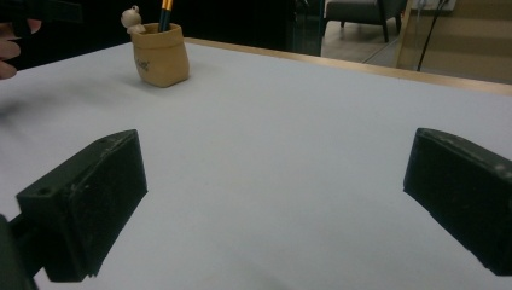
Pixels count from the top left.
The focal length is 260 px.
The true width of the holder is 7.6 cm.
From the viewpoint of this photo, the holder is 36.6 cm away.
